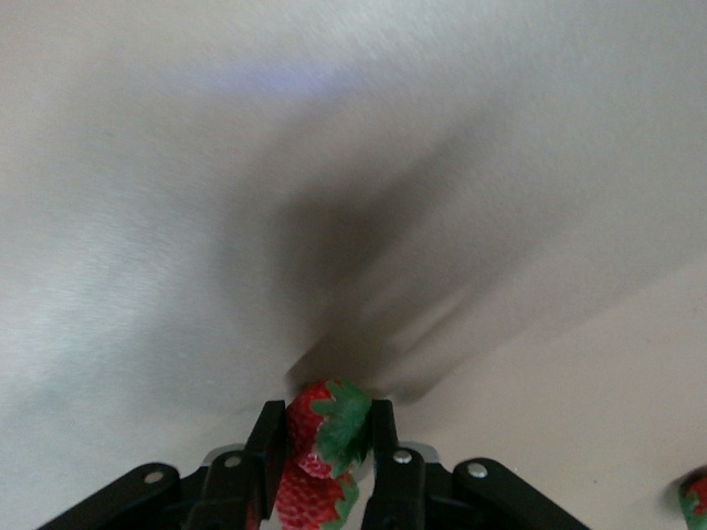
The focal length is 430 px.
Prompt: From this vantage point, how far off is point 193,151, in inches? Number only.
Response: 5.0

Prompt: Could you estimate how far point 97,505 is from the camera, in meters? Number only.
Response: 0.098

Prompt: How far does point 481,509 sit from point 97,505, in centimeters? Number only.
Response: 8.9

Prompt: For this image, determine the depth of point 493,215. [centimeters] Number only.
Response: 13.9

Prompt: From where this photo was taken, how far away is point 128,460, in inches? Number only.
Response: 6.9

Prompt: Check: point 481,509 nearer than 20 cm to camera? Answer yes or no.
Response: Yes.

